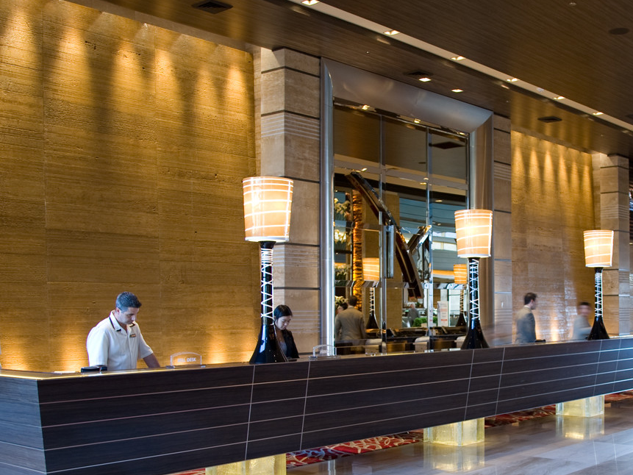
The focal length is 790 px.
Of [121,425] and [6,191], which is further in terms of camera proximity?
[6,191]

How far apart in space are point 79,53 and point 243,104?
7.21 ft

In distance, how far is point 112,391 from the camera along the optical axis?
14.5ft

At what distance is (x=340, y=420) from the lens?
5.79 metres

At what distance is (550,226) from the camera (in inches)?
603

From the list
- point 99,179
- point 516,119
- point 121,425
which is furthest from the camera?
point 516,119

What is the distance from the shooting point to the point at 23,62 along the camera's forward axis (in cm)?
806

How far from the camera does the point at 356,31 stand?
869 centimetres

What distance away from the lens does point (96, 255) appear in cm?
846

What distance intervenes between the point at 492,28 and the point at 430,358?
392cm

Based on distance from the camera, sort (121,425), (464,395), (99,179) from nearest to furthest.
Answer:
(121,425) → (464,395) → (99,179)

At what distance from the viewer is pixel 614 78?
10157 mm

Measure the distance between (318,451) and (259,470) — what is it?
168cm

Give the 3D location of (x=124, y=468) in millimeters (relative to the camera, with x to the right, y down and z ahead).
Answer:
(-1090, 1313, 4509)

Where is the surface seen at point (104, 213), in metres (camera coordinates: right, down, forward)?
(-2.27, -0.25, 8.57)

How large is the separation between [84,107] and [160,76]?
1.06m

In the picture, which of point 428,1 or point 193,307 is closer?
point 428,1

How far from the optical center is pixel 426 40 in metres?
8.85

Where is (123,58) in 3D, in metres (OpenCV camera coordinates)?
(-2.12, -1.98, 8.89)

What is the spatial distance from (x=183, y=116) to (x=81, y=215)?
1.81 meters

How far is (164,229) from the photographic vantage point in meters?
9.10

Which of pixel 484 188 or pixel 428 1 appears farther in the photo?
pixel 484 188

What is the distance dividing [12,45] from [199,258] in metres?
3.03
